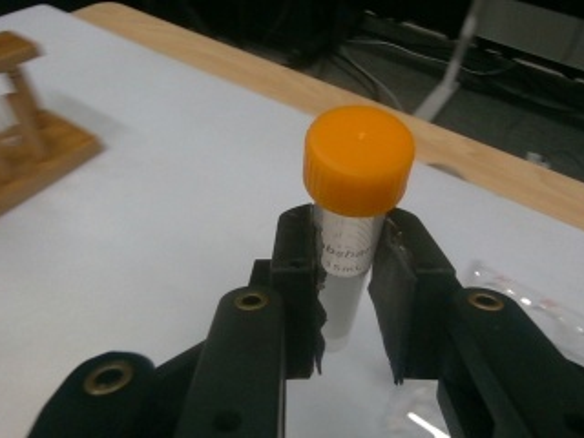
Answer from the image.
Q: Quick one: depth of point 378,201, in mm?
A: 62
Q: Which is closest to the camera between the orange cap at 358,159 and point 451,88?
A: orange cap at 358,159
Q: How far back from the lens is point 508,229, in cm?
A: 31.7
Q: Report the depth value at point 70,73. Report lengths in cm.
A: 42.5
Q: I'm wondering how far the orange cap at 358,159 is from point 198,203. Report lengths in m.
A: 0.270
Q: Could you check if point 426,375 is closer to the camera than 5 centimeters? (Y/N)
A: N
